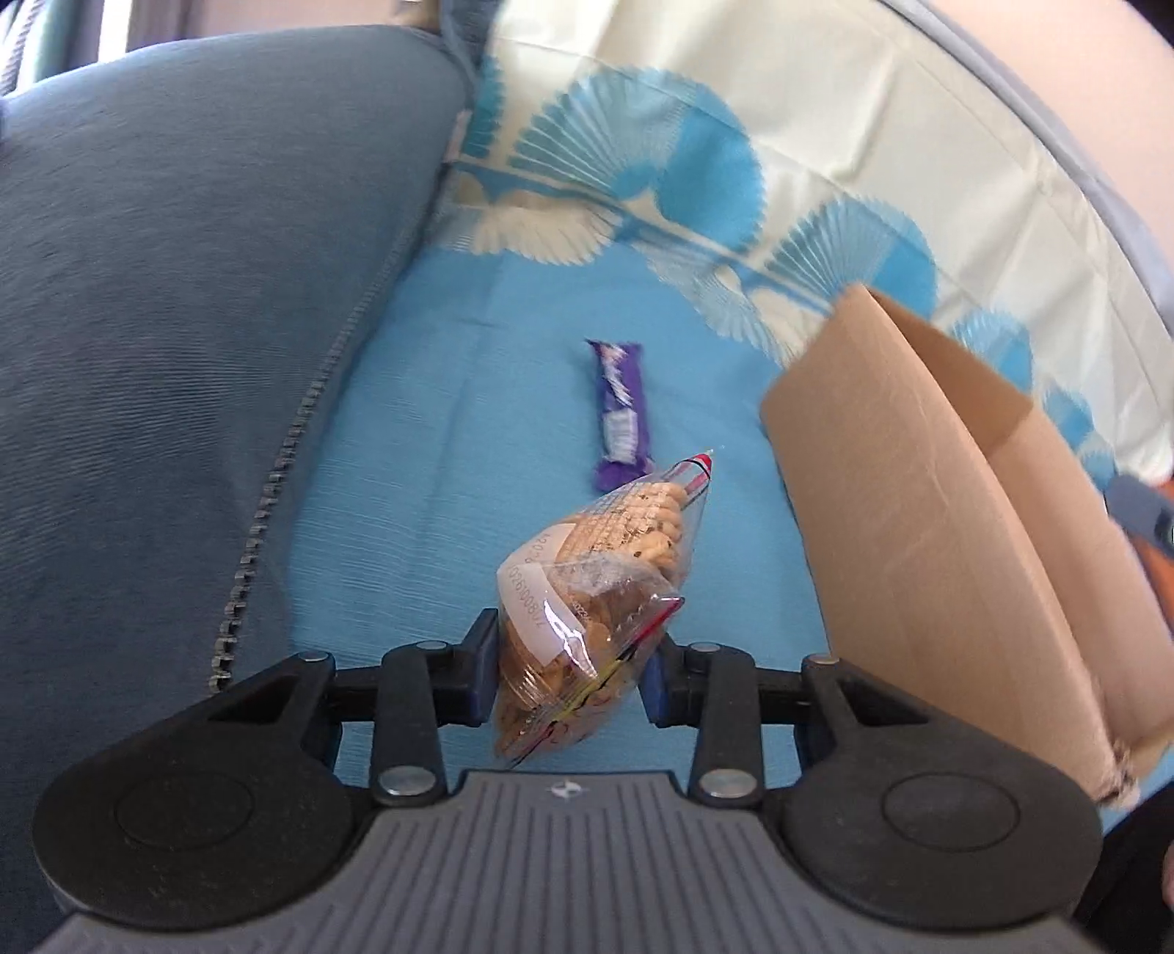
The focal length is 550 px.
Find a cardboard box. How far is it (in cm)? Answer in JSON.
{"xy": [976, 574], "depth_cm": 19.0}
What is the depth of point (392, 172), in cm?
23.9
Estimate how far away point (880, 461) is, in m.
0.266
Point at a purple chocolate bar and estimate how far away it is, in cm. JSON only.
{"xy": [625, 461], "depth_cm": 28.0}
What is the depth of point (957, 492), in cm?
20.9
